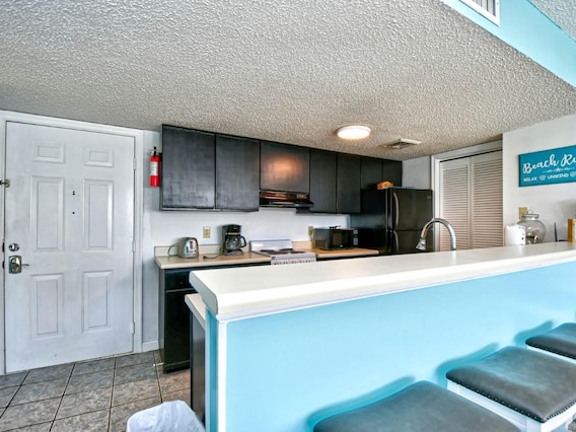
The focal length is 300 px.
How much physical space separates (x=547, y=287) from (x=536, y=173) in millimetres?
1356

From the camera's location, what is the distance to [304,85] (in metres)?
1.90

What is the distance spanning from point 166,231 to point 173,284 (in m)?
0.70

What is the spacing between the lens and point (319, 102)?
2.16 m

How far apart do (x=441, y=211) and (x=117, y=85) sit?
12.1ft

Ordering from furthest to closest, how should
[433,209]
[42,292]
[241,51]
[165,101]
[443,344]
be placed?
1. [433,209]
2. [42,292]
3. [165,101]
4. [241,51]
5. [443,344]

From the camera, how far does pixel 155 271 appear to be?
9.86 ft

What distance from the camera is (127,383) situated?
7.73 ft

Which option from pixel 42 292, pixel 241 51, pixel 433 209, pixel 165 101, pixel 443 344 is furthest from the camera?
pixel 433 209

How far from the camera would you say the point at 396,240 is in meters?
3.53

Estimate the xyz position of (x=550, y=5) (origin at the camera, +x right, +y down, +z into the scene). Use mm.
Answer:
(1429, -1146, 1544)

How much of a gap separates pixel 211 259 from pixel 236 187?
0.78 meters

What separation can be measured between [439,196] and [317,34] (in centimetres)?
310

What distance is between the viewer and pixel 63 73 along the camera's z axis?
1.83m

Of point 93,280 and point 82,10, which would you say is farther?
point 93,280

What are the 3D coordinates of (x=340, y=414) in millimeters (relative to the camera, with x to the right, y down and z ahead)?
(155, 583, 865)

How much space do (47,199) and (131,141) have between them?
85 centimetres

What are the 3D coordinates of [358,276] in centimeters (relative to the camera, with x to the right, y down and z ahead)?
(20, 17, 83)

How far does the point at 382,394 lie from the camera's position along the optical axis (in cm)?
100

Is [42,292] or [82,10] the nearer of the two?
[82,10]

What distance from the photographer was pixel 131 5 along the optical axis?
1235 millimetres

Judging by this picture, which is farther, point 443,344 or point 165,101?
point 165,101

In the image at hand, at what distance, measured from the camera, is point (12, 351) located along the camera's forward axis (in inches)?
99.7
